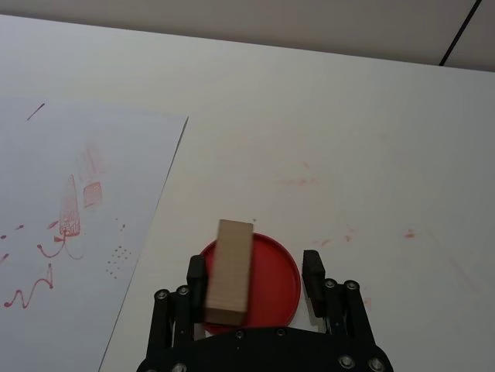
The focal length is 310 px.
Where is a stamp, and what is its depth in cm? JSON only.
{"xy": [231, 270], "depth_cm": 15.9}
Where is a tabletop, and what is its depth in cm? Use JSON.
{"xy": [355, 187], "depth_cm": 22.5}
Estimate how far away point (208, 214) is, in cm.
21.0
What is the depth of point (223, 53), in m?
0.296
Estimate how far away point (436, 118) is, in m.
0.261
